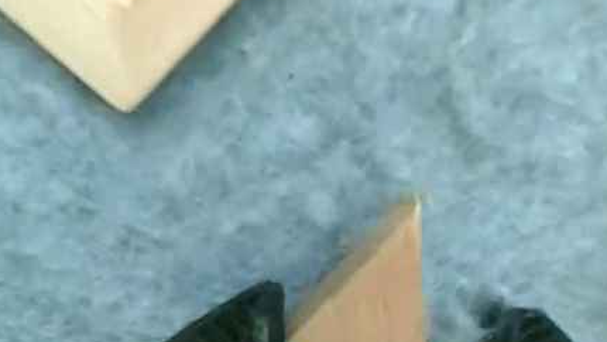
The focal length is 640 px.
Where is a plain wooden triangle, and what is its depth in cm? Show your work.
Pixel: (373, 315)
Endpoints: (295, 310), (425, 310)
Size in the image = 425 − 295 = 130 px
Actual size ≈ 2.3 cm
Depth = focal length × actual size / size in the image = 640 × 2.3 / 130 = 11.3 cm
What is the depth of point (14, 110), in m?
0.102
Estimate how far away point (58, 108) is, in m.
0.102
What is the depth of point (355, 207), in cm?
10.8
